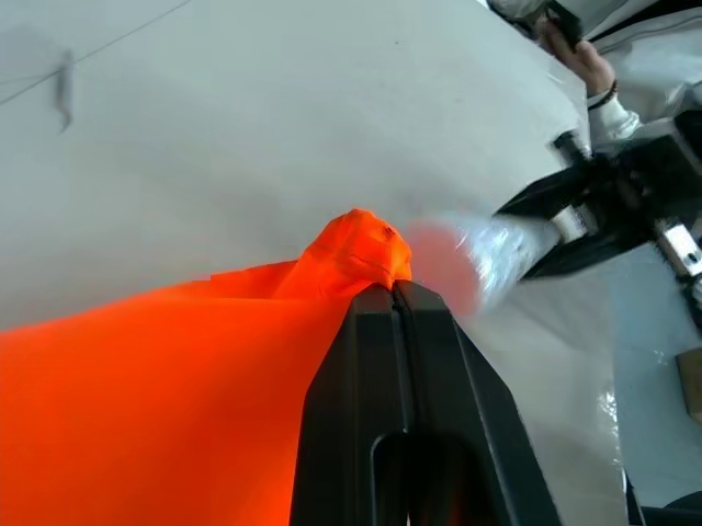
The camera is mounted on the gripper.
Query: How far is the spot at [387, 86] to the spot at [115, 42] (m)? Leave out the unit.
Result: 0.195
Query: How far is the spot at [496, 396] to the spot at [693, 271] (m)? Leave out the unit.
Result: 0.238
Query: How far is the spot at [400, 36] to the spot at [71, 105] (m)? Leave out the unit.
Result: 0.299
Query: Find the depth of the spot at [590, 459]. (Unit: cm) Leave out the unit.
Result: 24.8
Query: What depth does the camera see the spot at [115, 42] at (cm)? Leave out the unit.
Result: 24.1
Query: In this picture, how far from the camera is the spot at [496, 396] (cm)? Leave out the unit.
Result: 6.3
